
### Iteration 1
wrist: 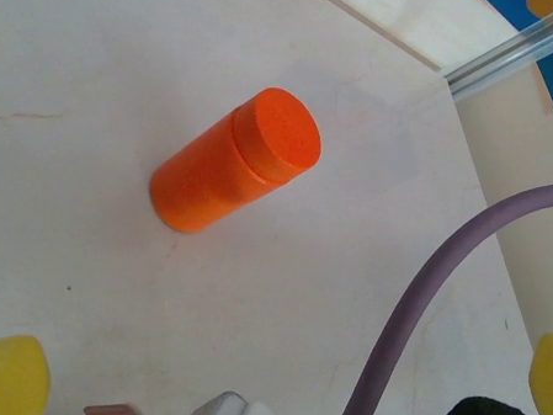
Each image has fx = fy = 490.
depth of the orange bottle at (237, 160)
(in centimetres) Around 26.1 centimetres.

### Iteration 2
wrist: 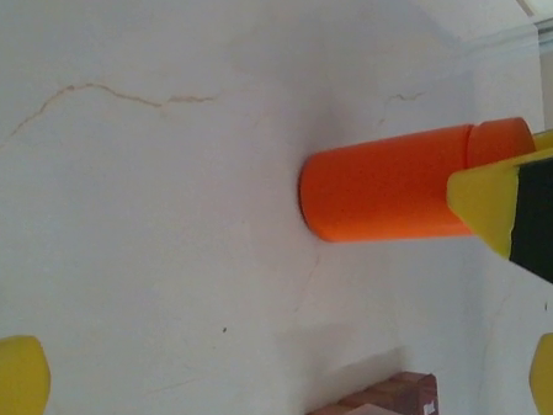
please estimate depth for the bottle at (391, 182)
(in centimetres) Around 22.7 centimetres.
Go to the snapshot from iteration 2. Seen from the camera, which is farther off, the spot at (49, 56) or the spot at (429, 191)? The spot at (429, 191).
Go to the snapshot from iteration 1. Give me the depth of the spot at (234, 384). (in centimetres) Around 31.5 centimetres.
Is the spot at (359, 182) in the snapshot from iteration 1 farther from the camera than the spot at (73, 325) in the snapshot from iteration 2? Yep.
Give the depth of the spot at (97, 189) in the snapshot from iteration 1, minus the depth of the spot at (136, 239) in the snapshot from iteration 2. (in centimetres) 10.6 centimetres.
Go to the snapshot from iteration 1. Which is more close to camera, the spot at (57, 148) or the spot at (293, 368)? The spot at (57, 148).
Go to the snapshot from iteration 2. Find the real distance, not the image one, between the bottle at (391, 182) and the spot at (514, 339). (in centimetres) Around 38.9 centimetres.
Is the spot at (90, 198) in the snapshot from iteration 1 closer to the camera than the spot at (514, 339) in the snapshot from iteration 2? Yep.
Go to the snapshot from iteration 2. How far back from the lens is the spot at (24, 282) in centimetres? Around 15.6 centimetres.
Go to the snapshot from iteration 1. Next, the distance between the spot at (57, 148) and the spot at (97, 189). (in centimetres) Around 3.3 centimetres.
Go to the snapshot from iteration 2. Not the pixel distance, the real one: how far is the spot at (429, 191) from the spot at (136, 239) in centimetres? Around 12.6 centimetres.
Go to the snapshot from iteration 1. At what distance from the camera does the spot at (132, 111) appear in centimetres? Around 33.1 centimetres.
